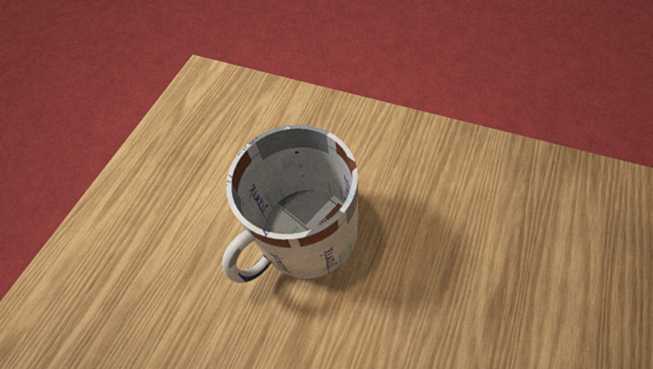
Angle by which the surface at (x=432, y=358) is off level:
0 degrees
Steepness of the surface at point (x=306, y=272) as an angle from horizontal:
88 degrees
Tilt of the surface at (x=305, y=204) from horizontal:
0 degrees
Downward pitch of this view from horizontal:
60 degrees
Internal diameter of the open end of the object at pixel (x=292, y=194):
86 mm
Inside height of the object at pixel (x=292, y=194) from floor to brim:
93 mm
